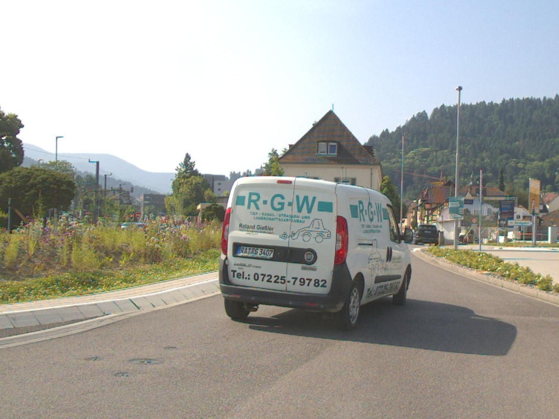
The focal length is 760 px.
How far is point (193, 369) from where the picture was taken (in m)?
7.22

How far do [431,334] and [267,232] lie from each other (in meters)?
2.41

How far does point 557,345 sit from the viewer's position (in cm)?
908

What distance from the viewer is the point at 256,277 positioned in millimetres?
9350

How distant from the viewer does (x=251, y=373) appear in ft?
23.5

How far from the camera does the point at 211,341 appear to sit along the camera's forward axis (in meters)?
8.73

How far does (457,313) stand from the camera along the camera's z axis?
11.6 m

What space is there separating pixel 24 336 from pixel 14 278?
5078 mm

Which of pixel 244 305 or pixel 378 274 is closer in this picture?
pixel 244 305

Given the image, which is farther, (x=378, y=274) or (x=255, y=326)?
(x=378, y=274)

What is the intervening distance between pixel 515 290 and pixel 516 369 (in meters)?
8.66

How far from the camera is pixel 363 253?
9738 mm

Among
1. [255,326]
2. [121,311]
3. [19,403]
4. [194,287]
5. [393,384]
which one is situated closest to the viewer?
[19,403]

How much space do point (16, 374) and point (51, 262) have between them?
8.30 metres

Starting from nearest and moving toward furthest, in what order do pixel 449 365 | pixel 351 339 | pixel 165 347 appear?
pixel 449 365
pixel 165 347
pixel 351 339

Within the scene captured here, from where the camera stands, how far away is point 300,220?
29.9 feet

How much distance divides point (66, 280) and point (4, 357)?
6084 mm

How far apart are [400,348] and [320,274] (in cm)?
125

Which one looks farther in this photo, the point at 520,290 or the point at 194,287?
the point at 520,290

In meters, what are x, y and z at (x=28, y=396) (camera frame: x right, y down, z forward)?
(-2.03, 1.44, 6.24)

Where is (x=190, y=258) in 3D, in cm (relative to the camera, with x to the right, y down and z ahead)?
(-237, 125, 2032)

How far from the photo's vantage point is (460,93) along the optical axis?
30.1m

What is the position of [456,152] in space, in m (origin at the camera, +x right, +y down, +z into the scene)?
(7.04, -2.16, 29.95)
